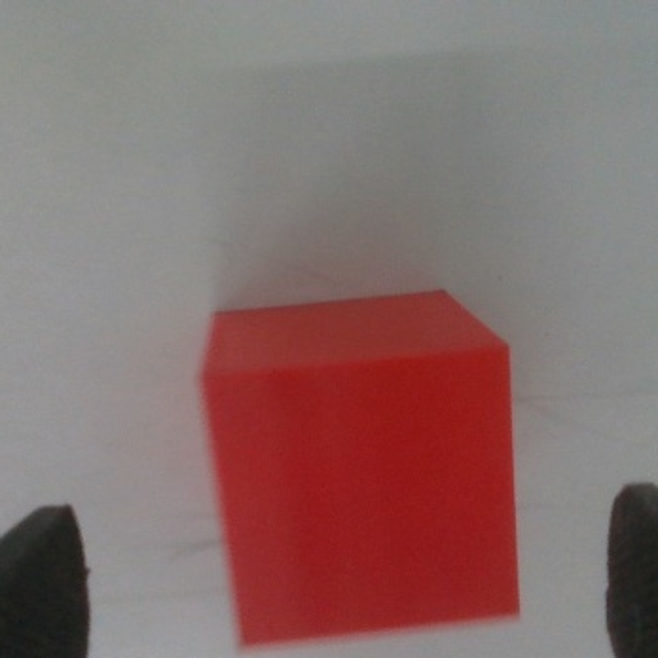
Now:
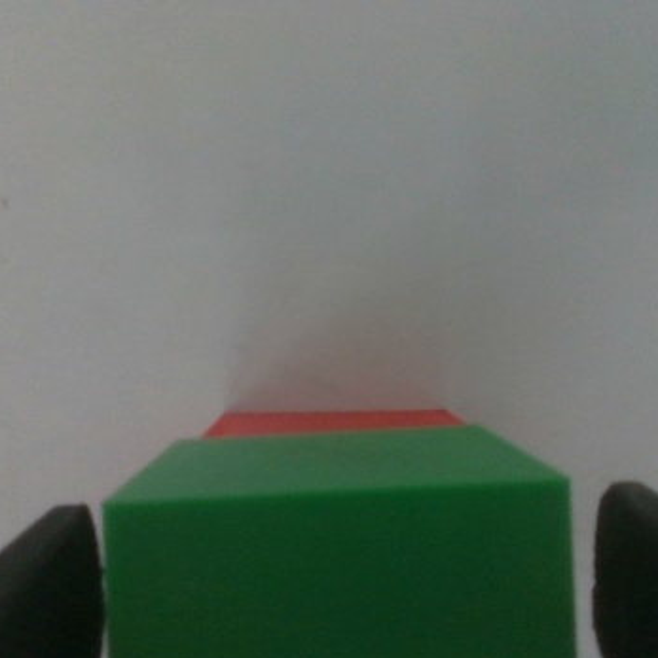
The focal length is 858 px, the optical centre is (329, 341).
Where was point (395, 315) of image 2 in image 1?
[383, 195]
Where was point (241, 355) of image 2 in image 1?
[225, 251]
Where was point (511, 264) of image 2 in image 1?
[501, 128]
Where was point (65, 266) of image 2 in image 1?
[22, 170]
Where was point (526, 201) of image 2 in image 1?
[515, 57]
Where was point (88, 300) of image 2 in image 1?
[53, 206]
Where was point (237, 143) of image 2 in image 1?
[197, 14]
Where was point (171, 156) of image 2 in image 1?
[124, 35]
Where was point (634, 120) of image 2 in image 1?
out of view
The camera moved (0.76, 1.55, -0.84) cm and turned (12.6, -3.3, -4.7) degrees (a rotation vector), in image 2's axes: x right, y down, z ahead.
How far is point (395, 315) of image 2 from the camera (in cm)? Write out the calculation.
Match in image 1: (383, 195)
Lens distortion: small
Corrected for the turn = (383, 195) rotated by (-12.6, 3.3, 4.7) degrees = (436, 392)
Shift in y = 392 - 315 = 77 px
Pixels from centre = 392 - 341 = 51 px
Depth = (focal length * move down - pixels from centre * move ahead) / shift = (858 * 1.55 - 51 * (-0.84)) / 77 = (1329.9 - (-42.84)) / 77 = 1372.74 / 77 = 17.8 cm
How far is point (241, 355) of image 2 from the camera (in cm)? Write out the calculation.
Match in image 1: (225, 251)
Lens distortion: small
Corrected for the turn = (225, 251) rotated by (-12.6, 3.3, 4.7) degrees = (275, 434)
Shift in y = 434 - 355 = 79 px
Pixels from centre = 434 - 341 = 93 px
Depth = (focal length * move down - pixels from centre * move ahead) / shift = (858 * 1.55 - 93 * (-0.84)) / 79 = (1329.9 - (-78.12)) / 79 = 1408.02 / 79 = 17.8 cm
